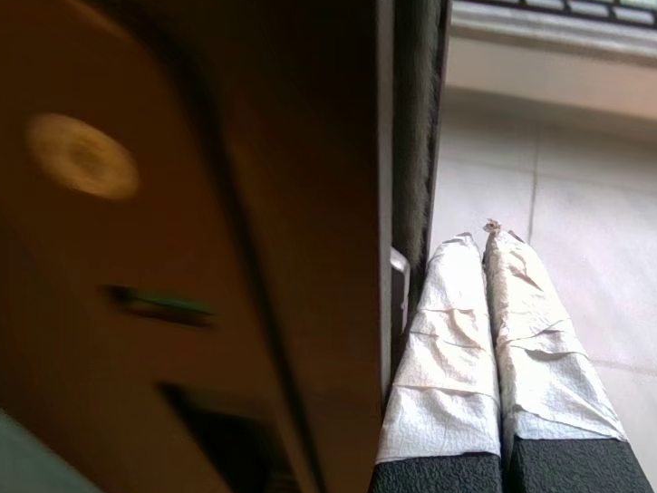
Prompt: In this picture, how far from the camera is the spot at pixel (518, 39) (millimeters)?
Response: 1610 mm

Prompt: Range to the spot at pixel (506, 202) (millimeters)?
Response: 1589 mm

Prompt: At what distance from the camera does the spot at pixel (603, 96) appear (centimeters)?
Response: 167.3 cm

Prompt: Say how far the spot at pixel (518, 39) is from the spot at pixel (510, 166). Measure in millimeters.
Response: 349 mm

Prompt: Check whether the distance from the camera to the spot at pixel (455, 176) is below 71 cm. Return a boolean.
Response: False

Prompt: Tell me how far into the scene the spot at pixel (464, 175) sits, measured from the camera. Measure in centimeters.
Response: 166.1 cm

